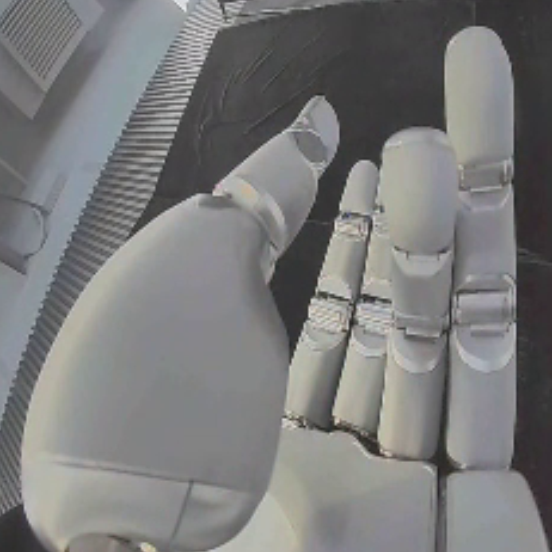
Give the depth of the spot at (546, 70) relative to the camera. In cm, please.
approximately 66 cm
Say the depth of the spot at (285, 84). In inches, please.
approximately 41 in
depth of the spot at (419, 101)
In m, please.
approximately 0.80 m
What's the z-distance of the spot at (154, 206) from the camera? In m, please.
approximately 1.15 m
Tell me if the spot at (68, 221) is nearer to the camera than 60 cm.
no
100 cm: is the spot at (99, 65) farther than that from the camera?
yes
